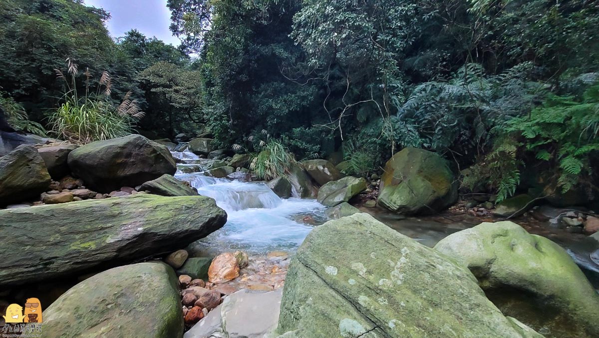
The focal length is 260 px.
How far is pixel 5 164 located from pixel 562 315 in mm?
5620

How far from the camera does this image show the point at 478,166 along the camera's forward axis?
505cm

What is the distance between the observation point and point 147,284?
77.6 inches

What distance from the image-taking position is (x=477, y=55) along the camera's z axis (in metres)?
6.06

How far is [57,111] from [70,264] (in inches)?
219

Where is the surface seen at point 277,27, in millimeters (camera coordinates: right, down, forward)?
(-713, -4542, 8211)

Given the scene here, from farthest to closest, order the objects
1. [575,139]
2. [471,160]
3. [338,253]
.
[471,160] → [575,139] → [338,253]

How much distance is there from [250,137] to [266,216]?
4.38 meters

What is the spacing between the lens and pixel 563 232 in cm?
410

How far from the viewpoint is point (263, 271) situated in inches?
123

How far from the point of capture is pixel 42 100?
319 inches

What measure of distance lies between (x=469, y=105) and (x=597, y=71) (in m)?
1.63

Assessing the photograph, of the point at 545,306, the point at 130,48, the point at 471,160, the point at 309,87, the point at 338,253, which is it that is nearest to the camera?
the point at 338,253

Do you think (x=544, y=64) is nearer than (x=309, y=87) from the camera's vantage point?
Yes

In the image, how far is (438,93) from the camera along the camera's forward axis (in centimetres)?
550

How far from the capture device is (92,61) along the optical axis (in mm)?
8852

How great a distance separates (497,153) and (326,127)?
4684 mm

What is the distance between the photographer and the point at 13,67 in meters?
7.25

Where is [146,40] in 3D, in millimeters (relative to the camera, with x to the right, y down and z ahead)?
(-9681, -8134, 16188)

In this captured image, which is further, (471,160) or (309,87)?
(309,87)

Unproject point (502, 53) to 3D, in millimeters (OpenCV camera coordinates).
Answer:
(4578, -2590, 5758)

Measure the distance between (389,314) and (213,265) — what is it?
2.35 m

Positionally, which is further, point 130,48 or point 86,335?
point 130,48
